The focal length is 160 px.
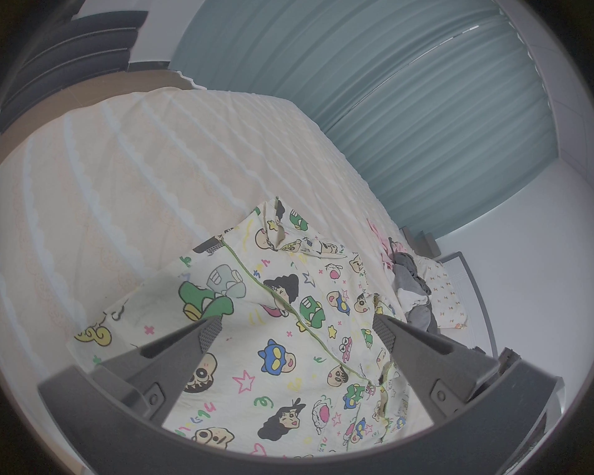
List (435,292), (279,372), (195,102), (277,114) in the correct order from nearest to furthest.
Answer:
1. (279,372)
2. (195,102)
3. (277,114)
4. (435,292)

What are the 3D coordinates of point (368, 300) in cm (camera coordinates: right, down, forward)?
(17.9, 15.6, 36.8)

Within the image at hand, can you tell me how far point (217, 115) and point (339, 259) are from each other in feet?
1.412

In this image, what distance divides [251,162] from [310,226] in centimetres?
17.6

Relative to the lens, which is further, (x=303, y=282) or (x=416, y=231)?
(x=416, y=231)

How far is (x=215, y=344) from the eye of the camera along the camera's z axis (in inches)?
4.90

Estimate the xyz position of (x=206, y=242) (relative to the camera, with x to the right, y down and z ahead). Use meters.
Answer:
(-0.104, 0.006, 0.170)

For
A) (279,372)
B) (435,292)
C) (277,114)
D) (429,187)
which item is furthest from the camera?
(429,187)

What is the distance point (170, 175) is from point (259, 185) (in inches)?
5.83

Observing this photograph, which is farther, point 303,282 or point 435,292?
point 435,292

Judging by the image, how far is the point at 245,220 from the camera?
20.8 centimetres

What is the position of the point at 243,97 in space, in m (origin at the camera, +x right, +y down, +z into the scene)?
(-0.188, -0.491, 0.440)

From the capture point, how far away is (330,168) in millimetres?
618

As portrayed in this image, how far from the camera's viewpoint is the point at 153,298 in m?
0.108

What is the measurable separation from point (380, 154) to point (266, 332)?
1457 mm

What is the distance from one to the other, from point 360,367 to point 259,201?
1.151ft

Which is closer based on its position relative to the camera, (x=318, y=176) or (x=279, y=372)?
(x=279, y=372)

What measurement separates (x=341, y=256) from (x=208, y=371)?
28.0 cm

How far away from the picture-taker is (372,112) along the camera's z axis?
947 millimetres

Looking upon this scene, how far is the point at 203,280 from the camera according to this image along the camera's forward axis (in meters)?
0.150

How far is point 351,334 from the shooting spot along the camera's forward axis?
0.856ft

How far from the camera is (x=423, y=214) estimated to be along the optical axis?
1415 mm

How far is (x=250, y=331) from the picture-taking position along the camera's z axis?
15.1cm
